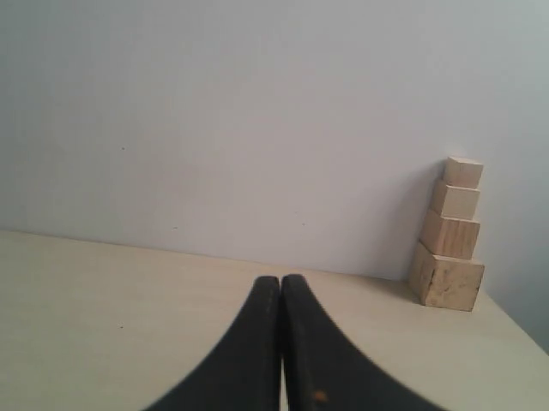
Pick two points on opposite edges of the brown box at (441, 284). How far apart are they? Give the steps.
True size ≈ 8.1 cm
Opposite edges: (435, 305), (451, 257)
Size in pixels = sqrt((451 - 435)^2 + (305 - 257)^2) = 51 px
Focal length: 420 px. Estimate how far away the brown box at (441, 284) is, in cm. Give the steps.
Distance = focal length * true size / size in pixels = 420 * 8.1 / 51 = 66.7 cm
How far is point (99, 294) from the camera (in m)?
0.554
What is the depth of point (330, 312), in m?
0.593
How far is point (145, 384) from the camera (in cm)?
41.8
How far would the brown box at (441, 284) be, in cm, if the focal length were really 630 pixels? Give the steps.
Distance = focal length * true size / size in pixels = 630 * 8.1 / 51 = 100.1 cm
